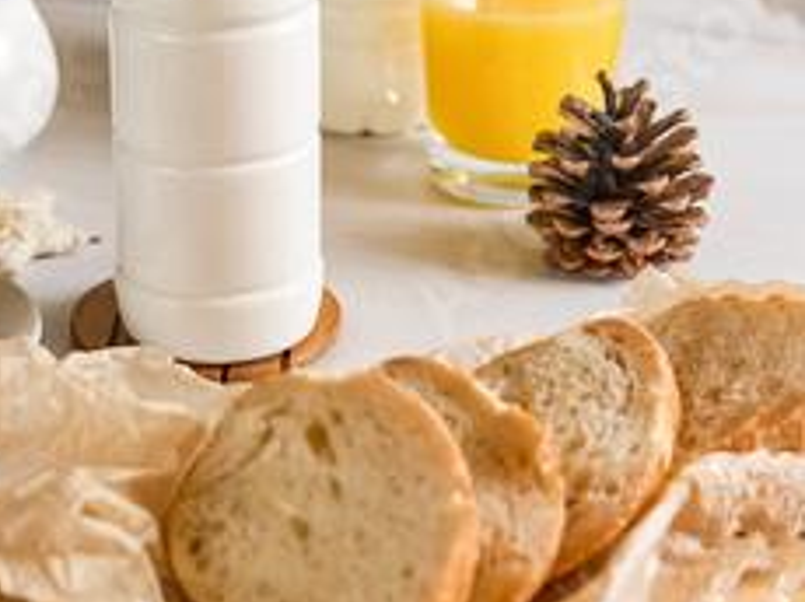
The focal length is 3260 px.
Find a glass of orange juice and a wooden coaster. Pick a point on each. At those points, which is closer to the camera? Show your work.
Glass of orange juice: pixel (512, 36), depth ≈ 108.2 cm
Wooden coaster: pixel (110, 334), depth ≈ 98.0 cm
Compare the depths: 98.0 < 108.2
Closer to the camera: wooden coaster
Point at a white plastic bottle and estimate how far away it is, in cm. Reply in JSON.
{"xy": [215, 64], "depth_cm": 93.5}
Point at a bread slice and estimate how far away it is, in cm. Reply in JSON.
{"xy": [330, 526], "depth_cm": 81.8}
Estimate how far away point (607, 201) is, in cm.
103.4
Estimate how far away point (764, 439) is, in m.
0.872
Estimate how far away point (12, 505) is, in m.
0.825
